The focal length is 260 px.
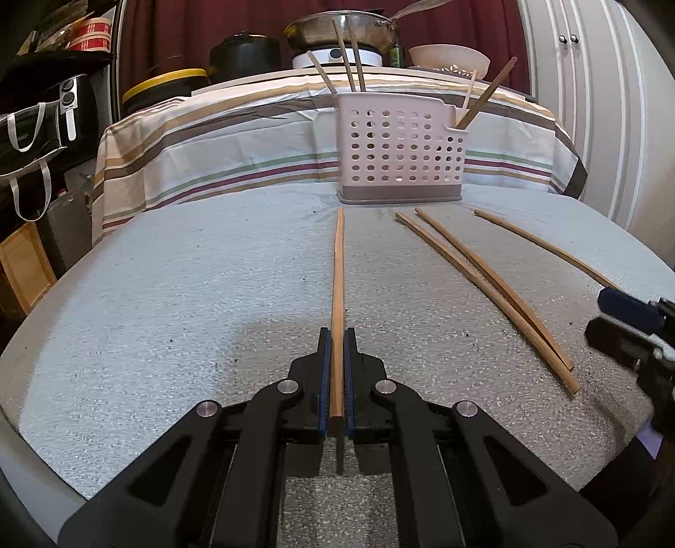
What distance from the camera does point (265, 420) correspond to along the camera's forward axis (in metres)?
0.062

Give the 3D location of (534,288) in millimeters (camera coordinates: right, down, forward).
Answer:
(154, 13, 161)

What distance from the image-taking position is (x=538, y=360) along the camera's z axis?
4.29 inches

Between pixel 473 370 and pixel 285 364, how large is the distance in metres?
0.096

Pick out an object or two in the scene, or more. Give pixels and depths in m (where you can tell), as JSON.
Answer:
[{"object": "single chopstick", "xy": [544, 244], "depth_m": 0.211}, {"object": "wooden chopstick", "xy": [338, 269], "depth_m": 0.188}, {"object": "striped cloth", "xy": [236, 139], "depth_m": 0.458}, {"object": "steel pan", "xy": [341, 30]}, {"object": "bowl", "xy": [449, 57]}, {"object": "white perforated utensil basket", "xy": [401, 147], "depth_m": 0.295}]

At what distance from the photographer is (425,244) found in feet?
0.737

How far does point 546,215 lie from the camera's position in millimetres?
298

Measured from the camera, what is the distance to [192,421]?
0.183 ft

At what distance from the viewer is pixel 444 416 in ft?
0.217

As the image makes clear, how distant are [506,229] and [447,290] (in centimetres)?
15.8

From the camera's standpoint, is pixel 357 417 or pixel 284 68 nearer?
pixel 357 417

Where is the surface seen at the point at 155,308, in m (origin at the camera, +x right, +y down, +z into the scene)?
(-0.139, 0.027, 0.161)

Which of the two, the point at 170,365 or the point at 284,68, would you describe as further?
the point at 284,68

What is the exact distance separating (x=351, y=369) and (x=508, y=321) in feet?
0.381

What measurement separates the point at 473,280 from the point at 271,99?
48.2cm

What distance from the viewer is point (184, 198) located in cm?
50.3

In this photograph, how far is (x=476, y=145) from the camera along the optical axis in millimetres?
472

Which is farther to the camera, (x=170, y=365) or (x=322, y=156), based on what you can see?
(x=322, y=156)
